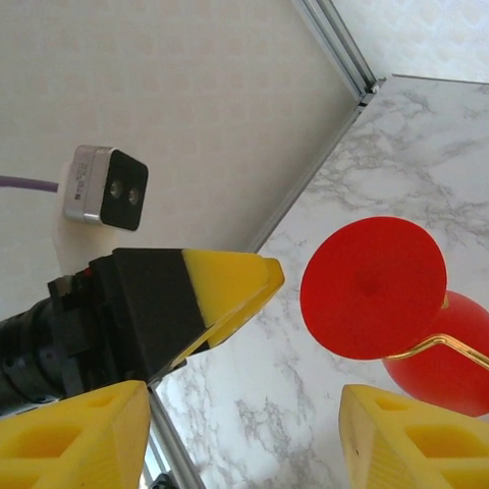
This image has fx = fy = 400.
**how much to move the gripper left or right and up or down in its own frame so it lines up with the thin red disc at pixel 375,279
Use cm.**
6.5 cm to the right, then 2.6 cm down.

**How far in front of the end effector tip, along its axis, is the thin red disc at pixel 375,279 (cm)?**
Around 10.6 cm.

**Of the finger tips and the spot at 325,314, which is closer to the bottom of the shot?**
The finger tips.

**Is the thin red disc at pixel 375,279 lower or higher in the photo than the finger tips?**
Higher.

